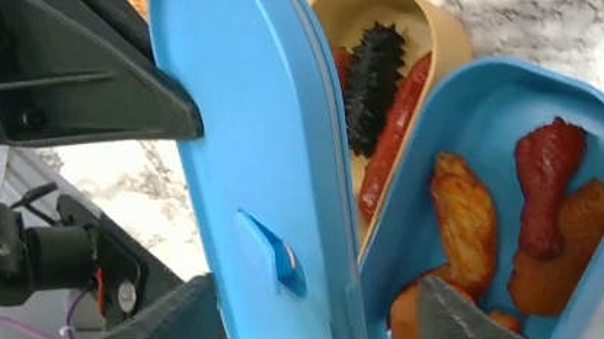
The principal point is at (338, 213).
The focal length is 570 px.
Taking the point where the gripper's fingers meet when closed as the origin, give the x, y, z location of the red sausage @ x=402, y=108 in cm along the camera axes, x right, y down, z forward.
(3.8, -7.2, 13.8)
